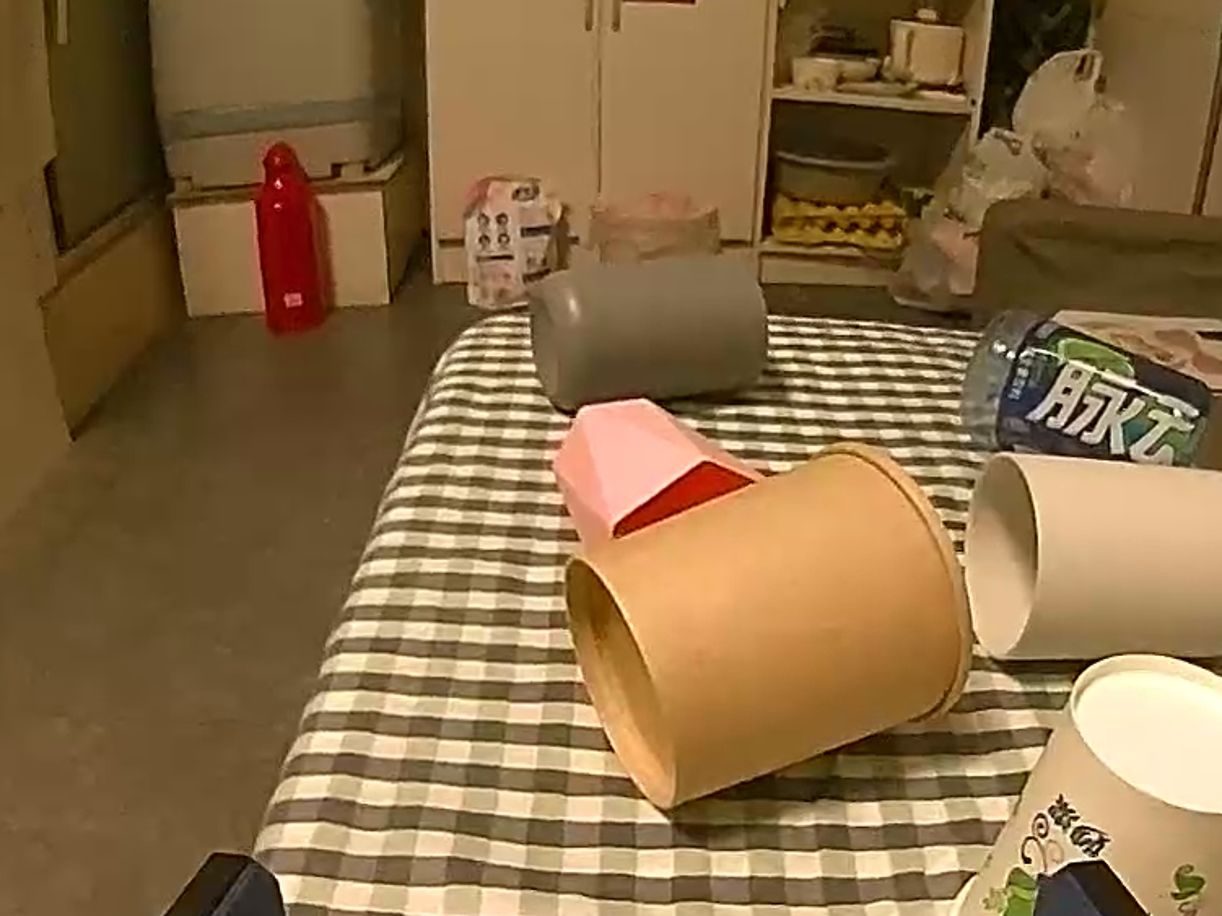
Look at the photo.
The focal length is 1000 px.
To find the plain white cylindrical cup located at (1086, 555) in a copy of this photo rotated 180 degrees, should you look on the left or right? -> left
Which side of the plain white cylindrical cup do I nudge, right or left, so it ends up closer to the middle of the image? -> right
